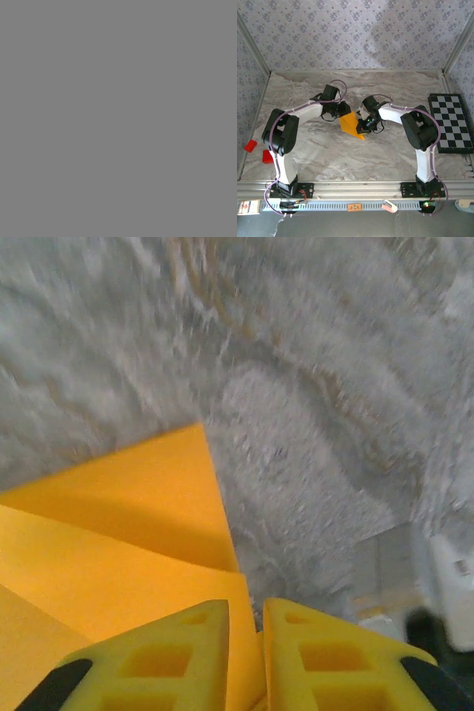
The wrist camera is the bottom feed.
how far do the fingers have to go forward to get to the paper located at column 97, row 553 3.3 centimeters
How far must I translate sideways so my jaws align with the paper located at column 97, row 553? 4.8 centimeters left
